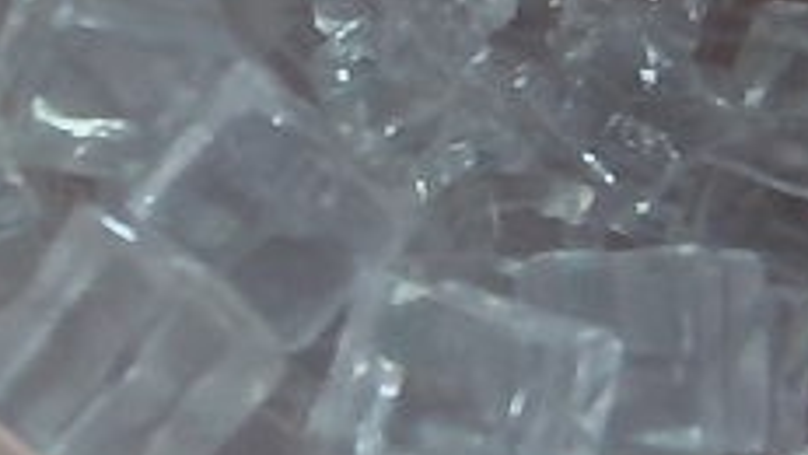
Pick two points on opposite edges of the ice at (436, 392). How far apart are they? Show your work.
Real size ≈ 2.9 cm
Edges: (337, 359), (599, 447)
Size in the image = √((599 − 337)² + (447 − 359)²) = 276 px
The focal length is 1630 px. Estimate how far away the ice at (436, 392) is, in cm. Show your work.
Depth = focal length × real size / size in the image = 1630 × 2.9 / 276 = 17.1 cm
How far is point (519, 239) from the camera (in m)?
0.203
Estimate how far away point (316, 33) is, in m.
0.215
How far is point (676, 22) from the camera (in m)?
0.227
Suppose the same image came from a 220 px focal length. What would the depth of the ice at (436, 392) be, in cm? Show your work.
Depth = focal length × real size / size in the image = 220 × 2.9 / 276 = 2.3 cm
